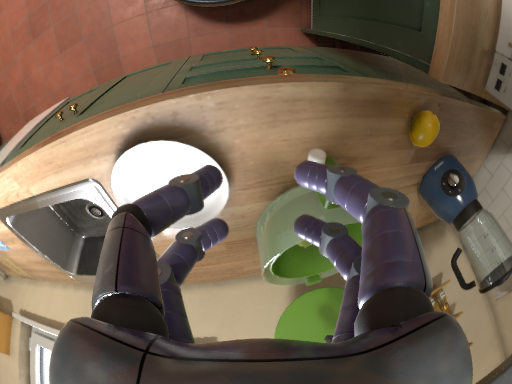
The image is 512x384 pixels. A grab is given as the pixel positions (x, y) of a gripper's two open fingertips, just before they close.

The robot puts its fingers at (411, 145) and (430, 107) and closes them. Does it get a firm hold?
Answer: Yes

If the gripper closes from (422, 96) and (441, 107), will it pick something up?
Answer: No

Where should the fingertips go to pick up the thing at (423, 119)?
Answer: [[413, 146], [429, 106]]

